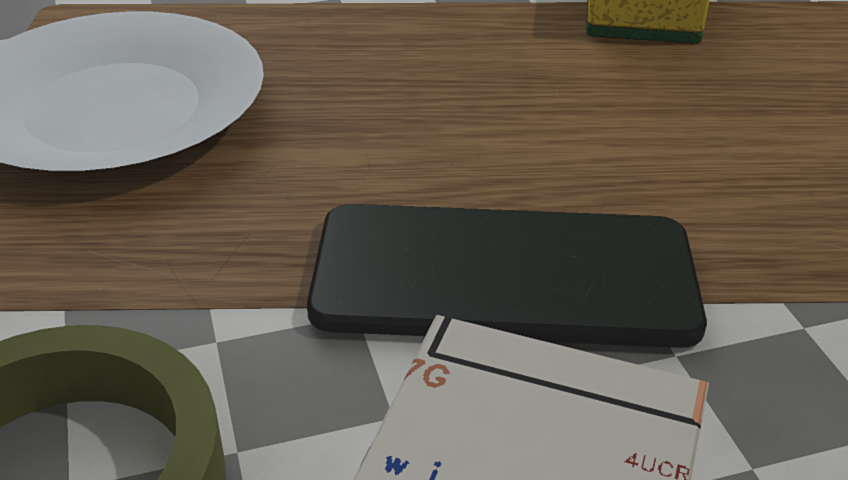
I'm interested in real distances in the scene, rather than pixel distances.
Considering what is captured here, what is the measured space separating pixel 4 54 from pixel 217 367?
235mm

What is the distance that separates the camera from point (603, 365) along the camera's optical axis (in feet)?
0.750

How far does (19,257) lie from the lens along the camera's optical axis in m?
0.398

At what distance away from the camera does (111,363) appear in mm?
328

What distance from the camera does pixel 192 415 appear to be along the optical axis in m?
0.305

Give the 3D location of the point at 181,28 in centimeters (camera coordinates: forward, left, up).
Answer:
(51.8, 12.4, 10.8)

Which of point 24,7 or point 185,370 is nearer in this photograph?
point 185,370

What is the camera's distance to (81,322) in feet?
1.216

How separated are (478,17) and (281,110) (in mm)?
139

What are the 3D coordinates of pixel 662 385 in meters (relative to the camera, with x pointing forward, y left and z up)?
(0.224, -0.053, -0.032)

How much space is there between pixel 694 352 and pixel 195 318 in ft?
0.593

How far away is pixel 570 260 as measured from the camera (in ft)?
1.267

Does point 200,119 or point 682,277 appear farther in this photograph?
point 200,119

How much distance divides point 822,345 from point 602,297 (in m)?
0.080

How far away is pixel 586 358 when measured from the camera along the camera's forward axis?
23.0cm

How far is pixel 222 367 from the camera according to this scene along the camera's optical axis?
35.4cm
